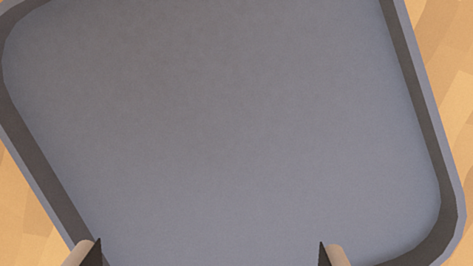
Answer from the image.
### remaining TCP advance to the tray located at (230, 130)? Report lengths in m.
Ignoring sideways offset, the tray located at (230, 130) is ahead of the fingertips along the gripper's axis by 0.139 m.

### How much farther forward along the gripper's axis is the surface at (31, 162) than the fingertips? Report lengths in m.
The along-axis distance from the fingertips to the surface at (31, 162) works out to 0.127 m.

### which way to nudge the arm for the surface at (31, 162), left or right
Measured against the claw, the surface at (31, 162) lies left.

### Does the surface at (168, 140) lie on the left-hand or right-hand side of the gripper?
In the photo, the surface at (168, 140) is found to the left of the gripper.

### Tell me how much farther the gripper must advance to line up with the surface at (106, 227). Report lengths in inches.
Along the gripper's pointing direction, the surface at (106, 227) lies ahead of the fingertips by 5.7 in.

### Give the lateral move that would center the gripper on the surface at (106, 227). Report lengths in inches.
The left-right offset of the surface at (106, 227) with respect to the end effector is 4.0 in left.

